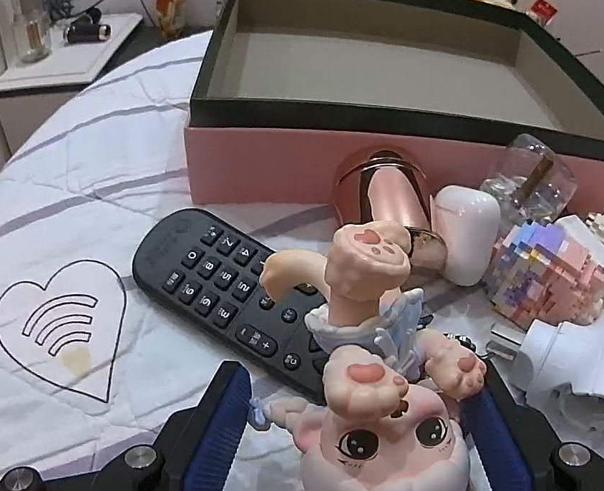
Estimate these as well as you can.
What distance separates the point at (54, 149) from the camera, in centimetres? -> Roughly 23.4 centimetres.
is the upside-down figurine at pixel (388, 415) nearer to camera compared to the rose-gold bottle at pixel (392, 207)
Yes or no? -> yes
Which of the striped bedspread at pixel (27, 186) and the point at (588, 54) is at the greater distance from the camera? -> The point at (588, 54), it's more distant.
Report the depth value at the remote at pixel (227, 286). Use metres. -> Maybe 0.169 metres.
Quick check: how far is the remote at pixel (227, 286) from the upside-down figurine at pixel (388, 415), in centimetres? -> About 9.8 centimetres, straight-line.
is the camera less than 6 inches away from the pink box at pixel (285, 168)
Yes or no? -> no
